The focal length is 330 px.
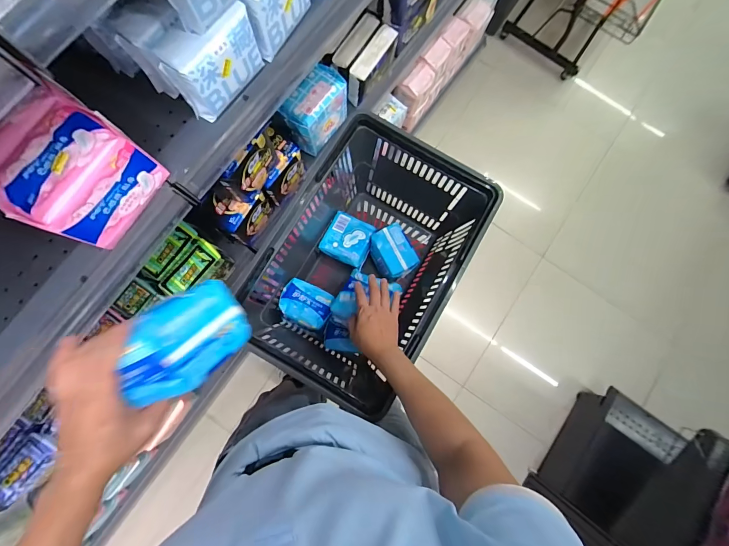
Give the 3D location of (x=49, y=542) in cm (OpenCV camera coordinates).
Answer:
(-25.8, 22.1, 27.4)

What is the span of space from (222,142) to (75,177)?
17.3 centimetres

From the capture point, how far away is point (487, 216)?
1.935 ft

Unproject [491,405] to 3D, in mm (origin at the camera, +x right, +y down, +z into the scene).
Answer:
(453, 475, 1193)

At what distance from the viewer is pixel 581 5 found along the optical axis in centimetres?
116.4

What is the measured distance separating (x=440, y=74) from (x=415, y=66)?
5.21 inches

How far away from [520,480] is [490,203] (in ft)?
3.319

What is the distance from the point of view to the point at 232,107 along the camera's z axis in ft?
1.469

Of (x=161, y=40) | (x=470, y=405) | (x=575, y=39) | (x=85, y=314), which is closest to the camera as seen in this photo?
(x=161, y=40)

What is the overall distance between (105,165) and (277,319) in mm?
452

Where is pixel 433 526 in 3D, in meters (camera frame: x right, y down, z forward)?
(0.046, 0.171, 0.226)

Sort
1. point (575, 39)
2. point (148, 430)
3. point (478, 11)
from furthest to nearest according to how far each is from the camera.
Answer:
point (575, 39), point (478, 11), point (148, 430)

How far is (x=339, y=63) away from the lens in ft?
2.396

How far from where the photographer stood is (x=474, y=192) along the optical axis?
61.9cm

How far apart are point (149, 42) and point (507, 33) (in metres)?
1.540

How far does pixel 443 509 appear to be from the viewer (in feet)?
0.775

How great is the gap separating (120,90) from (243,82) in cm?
17.4

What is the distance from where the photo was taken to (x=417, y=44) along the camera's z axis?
32.94 inches

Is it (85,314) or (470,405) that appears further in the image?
(470,405)

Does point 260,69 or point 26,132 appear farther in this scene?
point 260,69

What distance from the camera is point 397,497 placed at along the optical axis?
233mm

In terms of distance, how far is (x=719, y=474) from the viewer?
65.0 cm
